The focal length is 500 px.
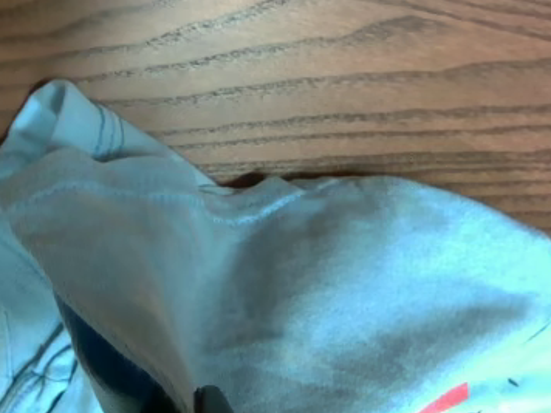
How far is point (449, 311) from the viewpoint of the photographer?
0.22 meters

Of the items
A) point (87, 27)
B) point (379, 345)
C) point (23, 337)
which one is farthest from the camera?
point (379, 345)

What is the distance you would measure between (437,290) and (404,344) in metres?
0.03

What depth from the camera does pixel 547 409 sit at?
0.27 meters

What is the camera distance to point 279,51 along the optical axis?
0.19 m

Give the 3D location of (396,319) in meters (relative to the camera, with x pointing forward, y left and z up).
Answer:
(0.217, -0.049, -0.047)

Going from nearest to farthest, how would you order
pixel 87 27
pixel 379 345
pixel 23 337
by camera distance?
pixel 87 27 → pixel 23 337 → pixel 379 345

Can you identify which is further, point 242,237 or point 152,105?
point 242,237

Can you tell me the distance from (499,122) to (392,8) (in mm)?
72

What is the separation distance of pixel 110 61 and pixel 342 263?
0.12 metres

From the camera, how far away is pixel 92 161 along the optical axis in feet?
0.56

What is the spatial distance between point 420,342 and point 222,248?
0.09 m

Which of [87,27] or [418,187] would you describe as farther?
[418,187]

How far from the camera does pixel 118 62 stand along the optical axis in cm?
17.3

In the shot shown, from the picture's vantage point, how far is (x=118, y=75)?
0.573 ft

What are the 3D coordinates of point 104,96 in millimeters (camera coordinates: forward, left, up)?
(175, 61, 40)

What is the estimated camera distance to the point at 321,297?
8.08 inches

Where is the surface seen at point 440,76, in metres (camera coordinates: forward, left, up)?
(0.217, -0.065, 0.052)

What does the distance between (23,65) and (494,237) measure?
0.20m

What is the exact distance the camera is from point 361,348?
0.21 m

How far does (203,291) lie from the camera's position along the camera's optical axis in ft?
0.65

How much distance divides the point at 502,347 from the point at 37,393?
0.20 metres

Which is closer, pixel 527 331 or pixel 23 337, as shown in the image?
pixel 23 337
